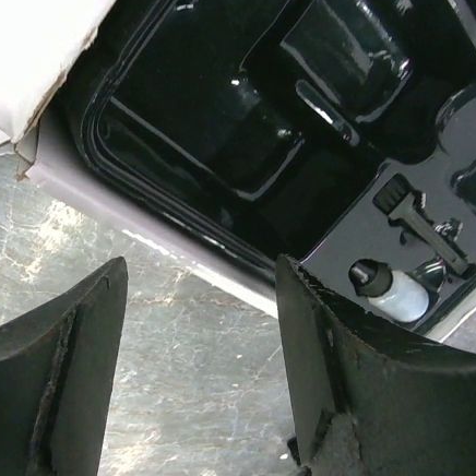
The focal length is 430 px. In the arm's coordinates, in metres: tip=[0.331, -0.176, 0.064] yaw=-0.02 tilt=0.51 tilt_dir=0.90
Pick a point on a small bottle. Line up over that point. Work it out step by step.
Small bottle: pixel (391, 290)
Spot straight below the gripper: (199, 269)
Gap right in the picture ≈ 0.091 m
Gap up in the picture ≈ -0.034 m
Picture right, in the arm's axes = (cos(yaw), sin(yaw)) = (cos(-0.02), sin(-0.02)) = (1.000, -0.020)
Picture up, in the arm's axes = (-sin(yaw), cos(yaw)) = (0.020, 1.000)
Move = gap right * picture right + gap up * picture up = 0.091 * (1.000, -0.020) + (-0.034) * (0.020, 1.000) = (0.090, -0.036) m
Target = tip + move = (0.331, -0.176) + (0.090, -0.036) = (0.421, -0.212) m
Distance to move = sqrt(0.090^2 + (-0.036)^2) = 0.097 m
Already lined up (within 0.02 m)? 0.097 >= 0.02, so no
